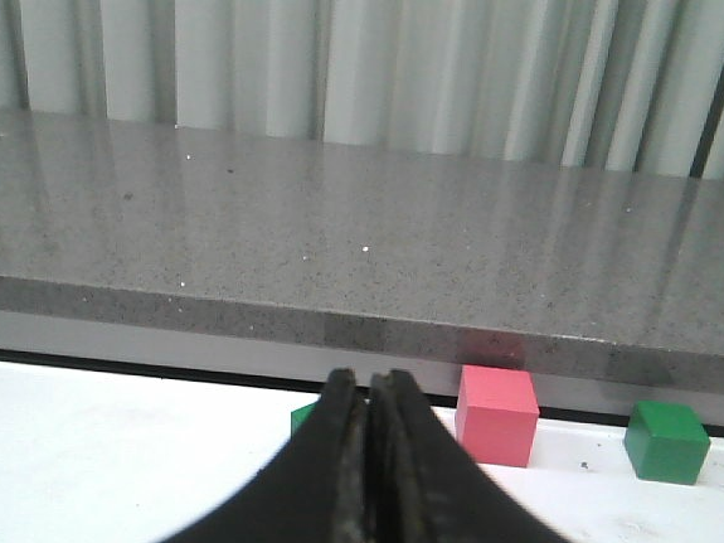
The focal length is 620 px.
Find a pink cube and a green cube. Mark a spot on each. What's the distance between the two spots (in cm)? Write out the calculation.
Pink cube: at (497, 408), depth ≈ 51.1 cm
Green cube: at (666, 440), depth ≈ 51.5 cm
Gap in the image plane ≈ 14.2 cm
Depth gap = 51.5 - 51.1 = 0.4 cm
Straight-line distance = sqrt(gap in the image plane^2 + depth gap^2) = sqrt(14.2^2 + 0.4^2) = 14.2 cm
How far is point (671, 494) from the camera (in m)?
0.523
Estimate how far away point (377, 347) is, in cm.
57.9
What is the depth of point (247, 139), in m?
1.109
